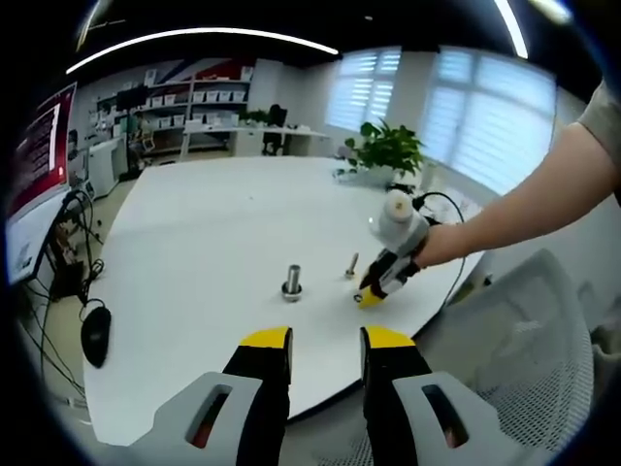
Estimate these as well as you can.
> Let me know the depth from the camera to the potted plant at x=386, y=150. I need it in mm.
906 millimetres
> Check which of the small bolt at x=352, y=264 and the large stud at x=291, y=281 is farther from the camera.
the small bolt
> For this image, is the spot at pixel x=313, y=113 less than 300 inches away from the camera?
yes
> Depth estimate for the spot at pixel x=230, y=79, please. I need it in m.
3.512 metres
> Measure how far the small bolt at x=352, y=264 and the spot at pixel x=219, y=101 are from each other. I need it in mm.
5330 millimetres
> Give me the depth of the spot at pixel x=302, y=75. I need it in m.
4.228 metres
